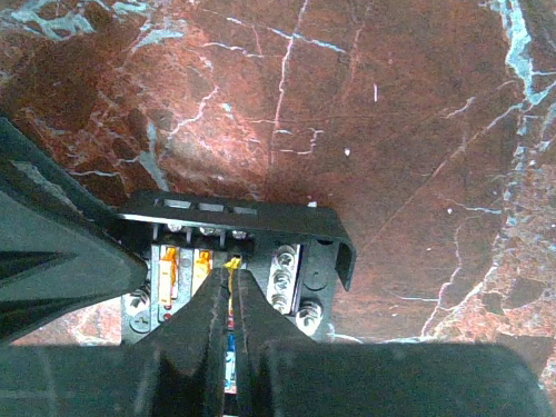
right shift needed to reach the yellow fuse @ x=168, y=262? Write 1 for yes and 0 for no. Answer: 0
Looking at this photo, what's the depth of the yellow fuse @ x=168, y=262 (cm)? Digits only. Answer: 15.6
